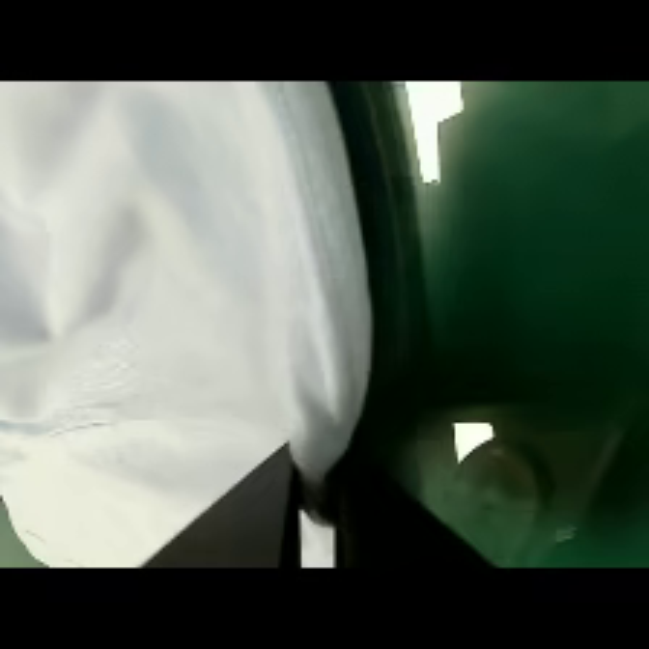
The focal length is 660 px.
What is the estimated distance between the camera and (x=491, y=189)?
13.3 centimetres

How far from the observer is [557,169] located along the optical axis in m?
0.126

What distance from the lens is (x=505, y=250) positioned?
0.137 meters

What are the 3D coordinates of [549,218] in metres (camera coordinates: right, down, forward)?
(0.053, -0.028, 0.131)

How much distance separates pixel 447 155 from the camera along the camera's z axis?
0.134m

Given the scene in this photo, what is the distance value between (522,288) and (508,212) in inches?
0.65

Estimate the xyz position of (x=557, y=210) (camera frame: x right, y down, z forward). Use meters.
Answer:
(0.054, -0.029, 0.130)

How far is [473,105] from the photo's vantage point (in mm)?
128

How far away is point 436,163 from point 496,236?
0.019 meters

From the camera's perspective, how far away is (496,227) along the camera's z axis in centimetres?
13.6

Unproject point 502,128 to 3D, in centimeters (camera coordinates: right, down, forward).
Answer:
(4.2, -4.4, 12.7)

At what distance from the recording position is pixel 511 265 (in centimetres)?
13.8

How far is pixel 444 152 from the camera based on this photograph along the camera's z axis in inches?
5.26

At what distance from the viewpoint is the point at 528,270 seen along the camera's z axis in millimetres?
137
